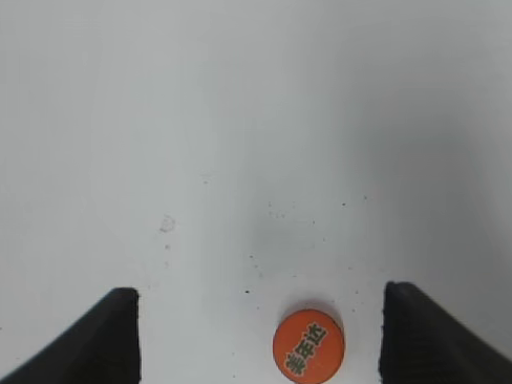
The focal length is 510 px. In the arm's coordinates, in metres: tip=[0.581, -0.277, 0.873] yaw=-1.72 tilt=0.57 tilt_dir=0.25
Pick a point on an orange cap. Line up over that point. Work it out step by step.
Orange cap: pixel (307, 339)
Spot straight below the gripper: (313, 297)
Offset right in the image ≈ 0.000 m
Offset up in the image ≈ -0.015 m
Image right, in the arm's axes = (cos(yaw), sin(yaw)) = (cos(-1.72), sin(-1.72)) = (-0.149, -0.989)
Image up, in the arm's axes = (-sin(yaw), cos(yaw)) = (0.989, -0.149)
Move = offset right · image right + offset up · image up = 0.000 · (-0.149, -0.989) + (-0.015) · (0.989, -0.149) = (-0.015, 0.002) m
Goal = tip + move = (0.581, -0.277) + (-0.015, 0.002) = (0.566, -0.275) m
Length of the move = √((-0.015)² + 0.002²) = 0.015 m
Lined up already (within 0.02 m)? 0.015 < 0.02, so yes
